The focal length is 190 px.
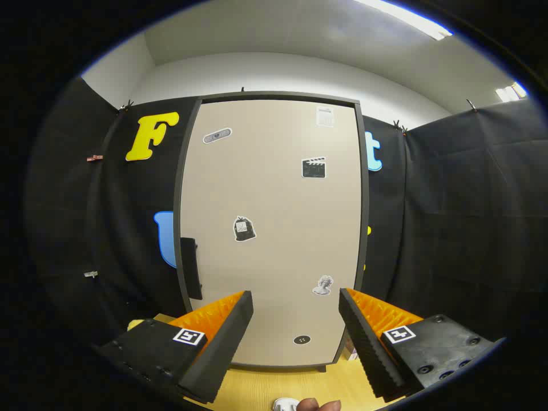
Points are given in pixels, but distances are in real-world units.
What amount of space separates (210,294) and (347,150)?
1.459 feet

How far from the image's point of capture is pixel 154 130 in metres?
0.804

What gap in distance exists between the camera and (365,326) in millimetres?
77

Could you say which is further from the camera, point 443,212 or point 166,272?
point 166,272

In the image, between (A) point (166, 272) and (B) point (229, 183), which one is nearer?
(B) point (229, 183)

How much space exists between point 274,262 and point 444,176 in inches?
36.07

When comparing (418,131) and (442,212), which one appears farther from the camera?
(418,131)

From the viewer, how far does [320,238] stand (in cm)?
33.6

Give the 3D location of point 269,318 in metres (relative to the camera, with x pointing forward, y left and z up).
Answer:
(0.343, 0.018, -0.284)

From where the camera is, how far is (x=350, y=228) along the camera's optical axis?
0.334 metres

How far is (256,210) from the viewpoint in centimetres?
34.0

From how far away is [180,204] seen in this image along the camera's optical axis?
1.135 ft

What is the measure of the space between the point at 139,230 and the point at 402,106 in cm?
205.6

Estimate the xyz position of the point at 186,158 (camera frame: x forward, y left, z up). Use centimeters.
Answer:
(34.9, 18.3, 11.2)

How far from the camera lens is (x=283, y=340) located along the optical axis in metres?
0.350

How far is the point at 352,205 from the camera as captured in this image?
33.5 centimetres

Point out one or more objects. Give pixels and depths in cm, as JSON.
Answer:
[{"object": "shoe cabinet door", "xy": [269, 229], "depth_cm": 33.9}]

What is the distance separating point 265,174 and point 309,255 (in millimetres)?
191
